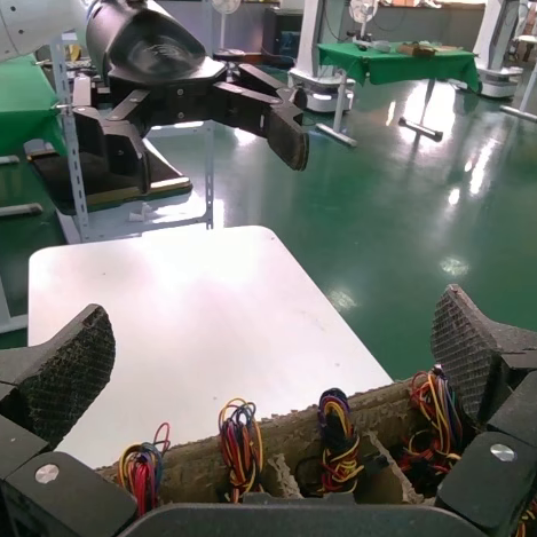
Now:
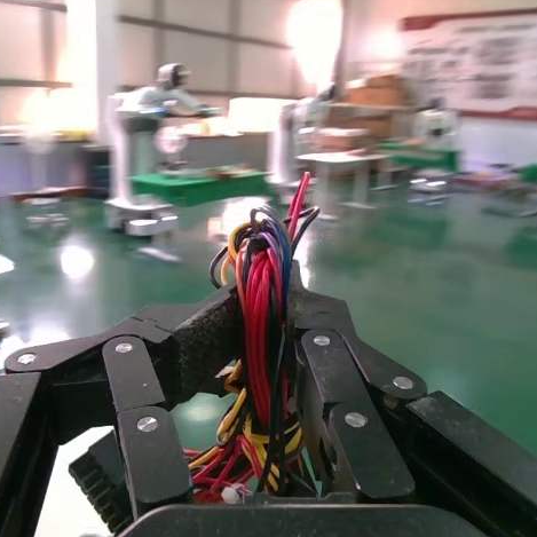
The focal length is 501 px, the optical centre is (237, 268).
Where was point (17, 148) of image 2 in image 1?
[204, 5]
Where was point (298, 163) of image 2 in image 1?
[512, 45]
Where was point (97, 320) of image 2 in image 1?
[263, 190]
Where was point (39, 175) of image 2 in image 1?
[224, 36]
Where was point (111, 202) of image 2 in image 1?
[293, 71]
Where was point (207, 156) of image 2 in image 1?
[405, 28]
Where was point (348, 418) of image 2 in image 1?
on the gripper
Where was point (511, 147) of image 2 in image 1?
out of view
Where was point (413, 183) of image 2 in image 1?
out of view
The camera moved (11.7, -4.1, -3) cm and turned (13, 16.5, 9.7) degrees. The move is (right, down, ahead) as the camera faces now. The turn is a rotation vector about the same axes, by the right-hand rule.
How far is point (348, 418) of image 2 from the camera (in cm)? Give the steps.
In image 1: it moves with the camera, so can't triangulate
Depth by eye: about 8.9 cm
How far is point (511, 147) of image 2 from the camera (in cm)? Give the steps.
In image 1: out of view, so can't triangulate
Depth by eye: about 612.5 cm
